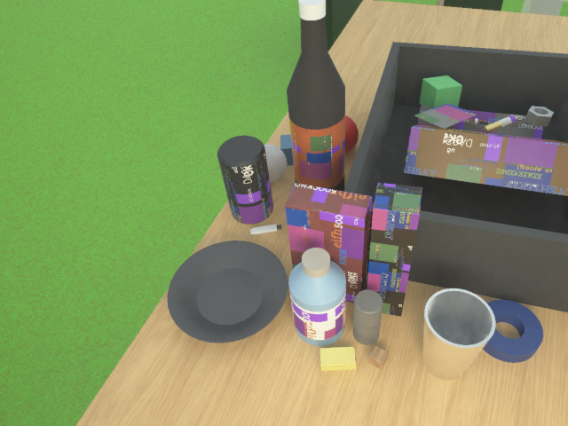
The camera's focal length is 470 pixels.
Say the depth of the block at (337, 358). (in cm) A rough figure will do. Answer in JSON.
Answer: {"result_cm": 54}
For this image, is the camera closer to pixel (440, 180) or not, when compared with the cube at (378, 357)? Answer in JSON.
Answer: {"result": false}
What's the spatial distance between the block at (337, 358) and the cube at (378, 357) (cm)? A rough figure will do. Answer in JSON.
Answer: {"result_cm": 5}
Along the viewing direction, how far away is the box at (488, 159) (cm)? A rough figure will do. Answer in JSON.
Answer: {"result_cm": 59}
